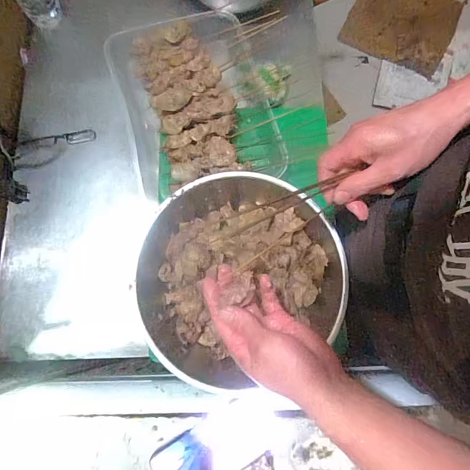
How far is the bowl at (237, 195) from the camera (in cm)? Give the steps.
Endpoints: (237, 171), (237, 393)
Physical span ≈ 34.1 cm
Span in the image = 393 − 171 = 222 px
Focal length ≈ 340 px
Depth = focal length × physical span / span in the image = 340 × 34.1 / 222 = 52.2 cm
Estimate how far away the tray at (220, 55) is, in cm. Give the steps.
Endpoints: (114, 33), (160, 201)
Physical span ≈ 33.1 cm
Span in the image = √((160 − 114)² + (201 − 33)²) = 174 px
Depth = focal length × physical span / span in the image = 340 × 33.1 / 174 = 64.7 cm
